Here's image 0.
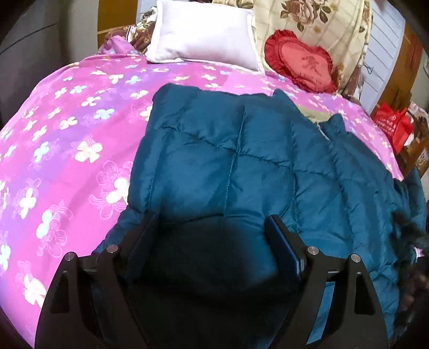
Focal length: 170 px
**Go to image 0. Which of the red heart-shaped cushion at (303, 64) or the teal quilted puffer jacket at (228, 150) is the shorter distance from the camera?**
Going with the teal quilted puffer jacket.

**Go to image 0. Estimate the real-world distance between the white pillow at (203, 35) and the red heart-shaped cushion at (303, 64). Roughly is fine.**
Approximately 513 millimetres.

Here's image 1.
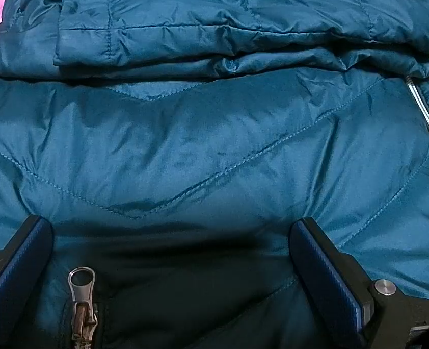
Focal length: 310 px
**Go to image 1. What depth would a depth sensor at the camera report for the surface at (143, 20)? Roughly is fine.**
Close to 122 millimetres.

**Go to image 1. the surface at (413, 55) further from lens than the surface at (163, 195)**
yes

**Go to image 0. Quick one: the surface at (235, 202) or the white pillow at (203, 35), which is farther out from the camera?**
The white pillow at (203, 35) sits farther back.

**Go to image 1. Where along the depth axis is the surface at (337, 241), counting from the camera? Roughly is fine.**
It's 104 millimetres away.

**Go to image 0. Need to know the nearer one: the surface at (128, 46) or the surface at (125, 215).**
Looks like the surface at (125, 215).

